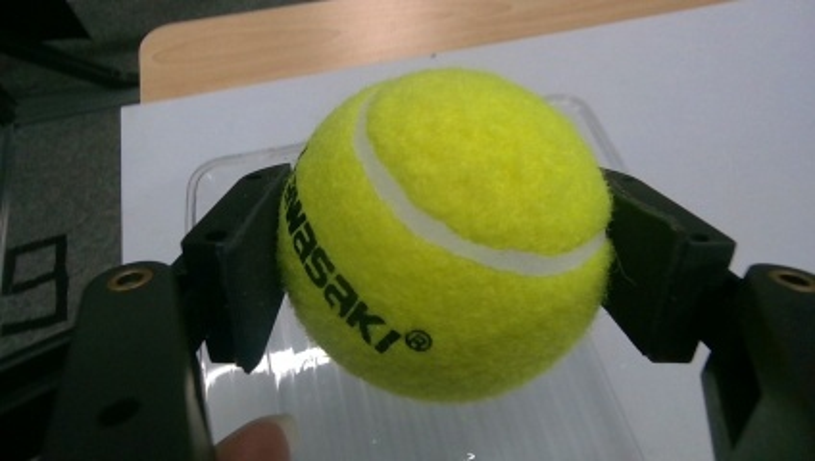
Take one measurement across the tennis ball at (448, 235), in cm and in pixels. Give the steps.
Real size: about 6.6 cm
Edge pixels: (279, 235), (604, 235)
Apparent size = 604 - 279 = 325 px
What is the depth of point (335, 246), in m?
0.08
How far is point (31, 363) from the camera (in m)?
0.07
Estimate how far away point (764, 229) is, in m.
0.23
